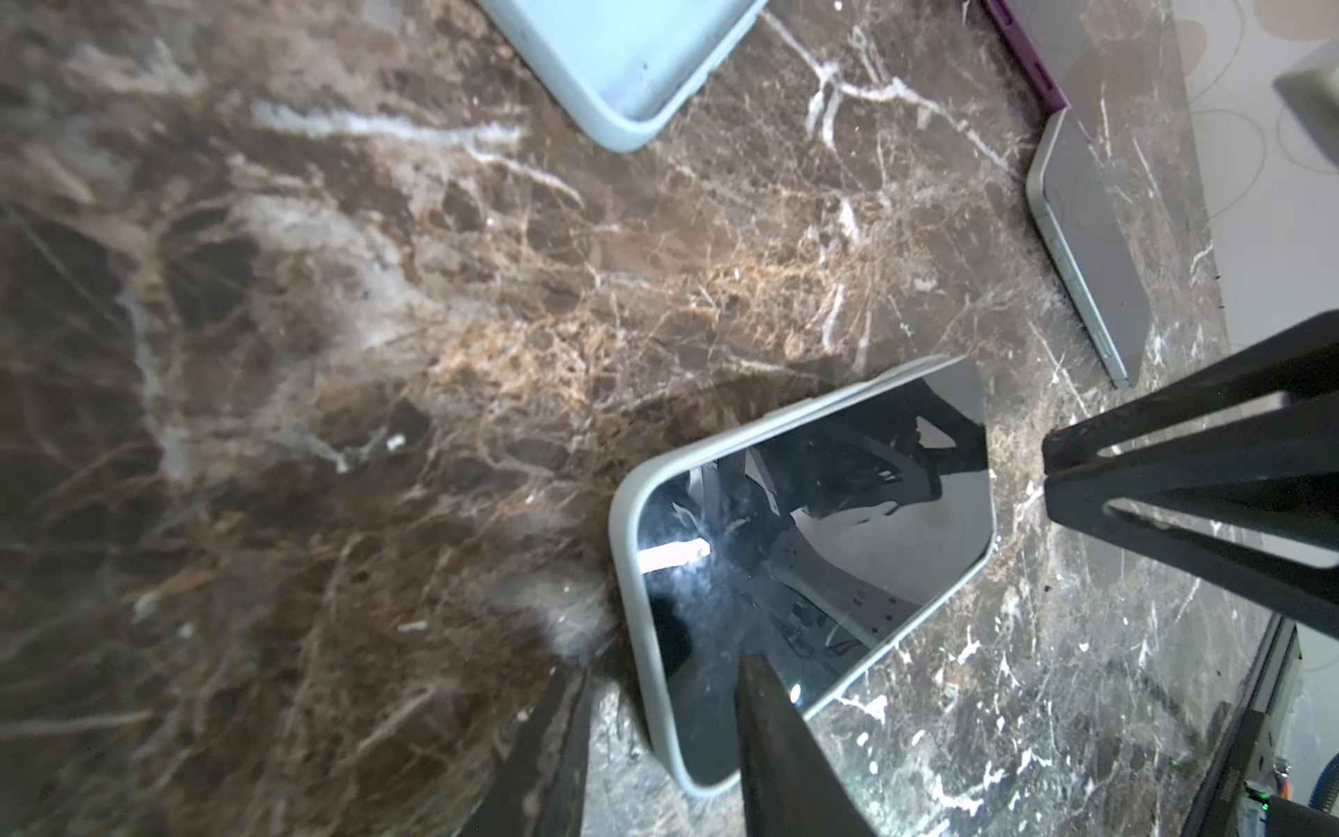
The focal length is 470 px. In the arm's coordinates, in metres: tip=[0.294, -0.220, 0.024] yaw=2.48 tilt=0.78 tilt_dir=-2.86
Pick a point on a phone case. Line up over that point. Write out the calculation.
Phone case: at (623, 552)
Spot straight below the gripper: (646, 681)
Gap right in the picture: about -0.006 m
Gap up in the picture: about 0.026 m
Picture right, in the arm's axes = (cos(yaw), sin(yaw)) = (cos(2.48), sin(2.48)) = (-0.789, 0.614)
Picture up, in the arm's axes = (-sin(yaw), cos(yaw)) = (-0.614, -0.789)
Move = gap right * picture right + gap up * picture up = -0.006 * (-0.789, 0.614) + 0.026 * (-0.614, -0.789) = (-0.011, -0.024) m
New position = tip + move = (0.294, -0.220) + (-0.011, -0.024) = (0.283, -0.244) m
Length of the move = sqrt((-0.011)^2 + (-0.024)^2) = 0.026 m
Lined up before the move (within 0.02 m)? 0.026 >= 0.02, so no
